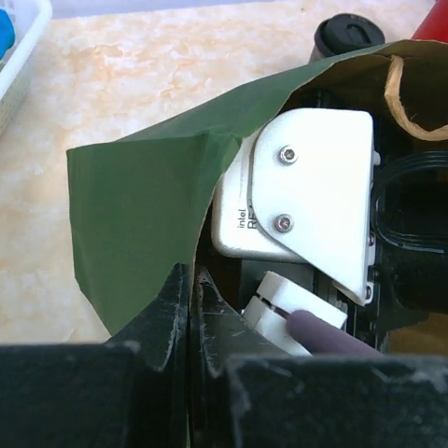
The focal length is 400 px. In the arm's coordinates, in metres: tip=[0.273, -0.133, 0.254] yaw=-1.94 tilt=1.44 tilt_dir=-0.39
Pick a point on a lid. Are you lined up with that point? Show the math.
Lid: pixel (347, 33)
Where the gripper would land, going straight down: (190, 276)
Gap right in the picture ~ 0.203 m
Gap up in the picture ~ 0.381 m
Picture right, in the arm's axes = (cos(yaw), sin(yaw)) = (cos(-1.94), sin(-1.94)) = (-0.361, -0.933)
Picture up, in the arm's axes = (-sin(yaw), cos(yaw)) = (0.933, -0.361)
Move = gap right * picture right + gap up * picture up = 0.203 * (-0.361, -0.933) + 0.381 * (0.933, -0.361) = (0.282, -0.327) m
Goal = tip + move = (0.273, -0.133) + (0.282, -0.327) = (0.555, -0.460) m
Length of the move = sqrt(0.282**2 + (-0.327)**2) = 0.432 m
Lined up (within 0.02 m)? 0.432 >= 0.02, so no
